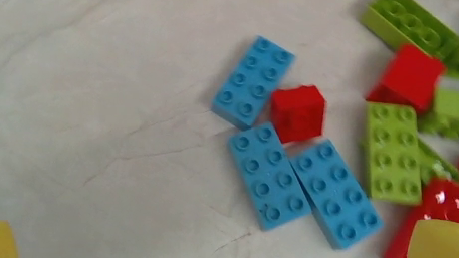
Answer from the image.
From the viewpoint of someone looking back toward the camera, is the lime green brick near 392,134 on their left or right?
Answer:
left
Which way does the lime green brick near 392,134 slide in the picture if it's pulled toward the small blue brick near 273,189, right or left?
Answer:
left
